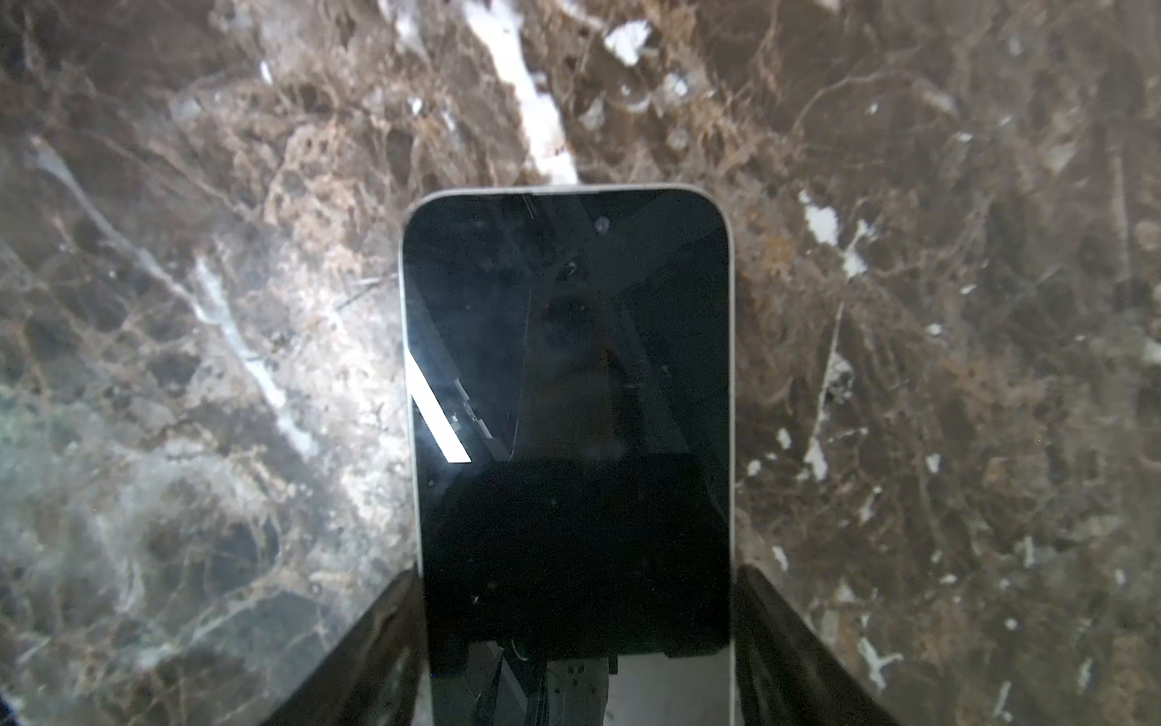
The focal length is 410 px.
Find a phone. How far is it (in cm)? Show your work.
Location: (570, 293)
Edges: (412, 458), (732, 454)
Size in the image = sqrt((732 - 412)**2 + (458 - 454)**2) = 320 px
Physical size ~ 7.5 cm
Distance from the camera = focal length * physical size / size in the image = 410 * 7.5 / 320 = 9.6 cm
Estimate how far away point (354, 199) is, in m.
0.091
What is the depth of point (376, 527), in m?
0.096
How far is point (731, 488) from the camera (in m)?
0.099
